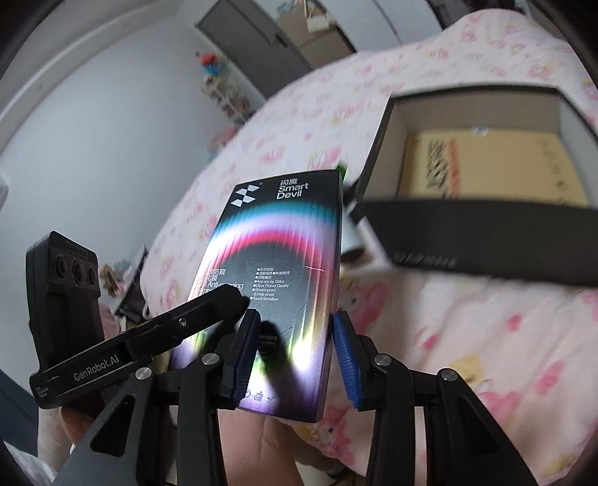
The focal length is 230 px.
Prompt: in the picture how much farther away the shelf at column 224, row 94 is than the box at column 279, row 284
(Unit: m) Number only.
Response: 1.958

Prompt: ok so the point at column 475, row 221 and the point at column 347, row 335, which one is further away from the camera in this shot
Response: point at column 475, row 221

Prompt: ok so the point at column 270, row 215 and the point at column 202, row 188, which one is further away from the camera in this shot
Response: point at column 202, row 188

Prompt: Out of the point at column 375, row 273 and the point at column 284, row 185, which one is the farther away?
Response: point at column 375, row 273

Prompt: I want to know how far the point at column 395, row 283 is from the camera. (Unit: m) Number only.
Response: 0.229

